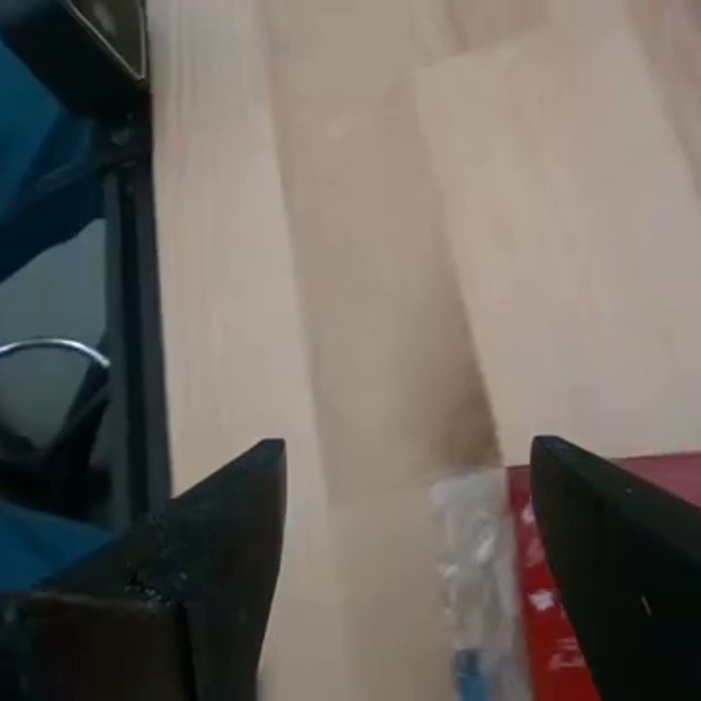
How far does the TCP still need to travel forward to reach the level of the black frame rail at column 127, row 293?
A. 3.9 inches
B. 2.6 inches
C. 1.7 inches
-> A
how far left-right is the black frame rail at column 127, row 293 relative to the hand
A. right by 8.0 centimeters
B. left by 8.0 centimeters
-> B
